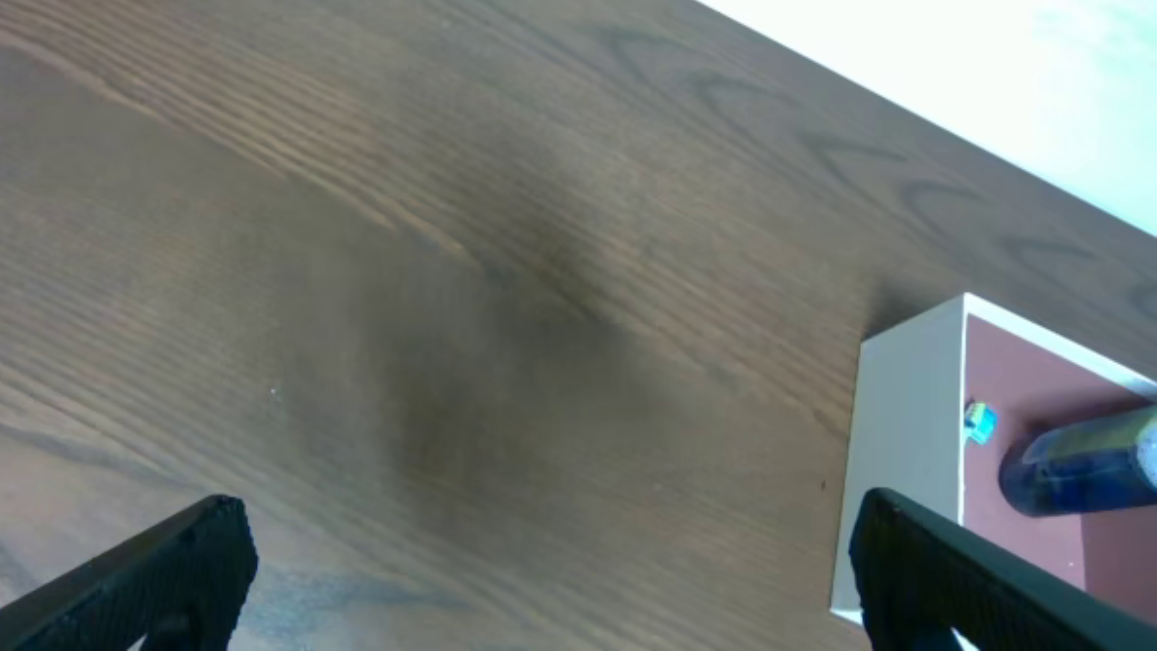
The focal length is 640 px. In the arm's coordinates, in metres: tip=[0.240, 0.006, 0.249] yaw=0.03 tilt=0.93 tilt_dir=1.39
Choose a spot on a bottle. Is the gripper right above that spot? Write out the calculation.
Bottle: pixel (1085, 468)
Where the gripper would land: (393, 578)
Offset right in the picture ≈ 0.386 m
Offset up in the picture ≈ 0.061 m
Picture right, in the arm's axes = (cos(yaw), sin(yaw)) = (cos(0.03), sin(0.03)) = (1.000, 0.030)
Picture up, in the arm's axes = (-sin(yaw), cos(yaw)) = (-0.030, 1.000)
Move = offset right * picture right + offset up * picture up = 0.386 * (1.000, 0.030) + 0.061 * (-0.030, 1.000) = (0.384, 0.073) m
Target = tip + move = (0.240, 0.006) + (0.384, 0.073) = (0.624, 0.079) m
Distance to move = sqrt(0.384^2 + 0.073^2) = 0.391 m
Lined up (within 0.02 m)? 0.391 >= 0.02, so no
